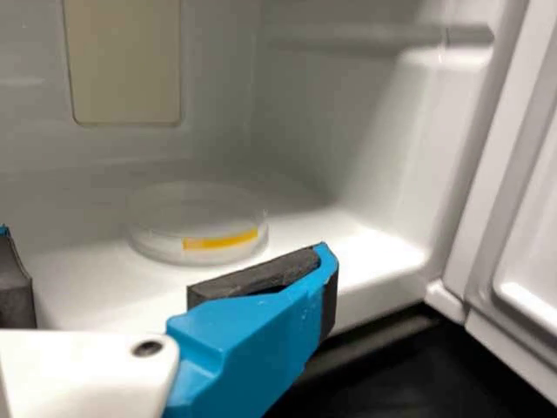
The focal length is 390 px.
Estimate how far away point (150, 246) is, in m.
0.233
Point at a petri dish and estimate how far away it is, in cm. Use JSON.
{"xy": [183, 222], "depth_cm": 27.5}
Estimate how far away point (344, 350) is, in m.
0.248
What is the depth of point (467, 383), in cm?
26.7
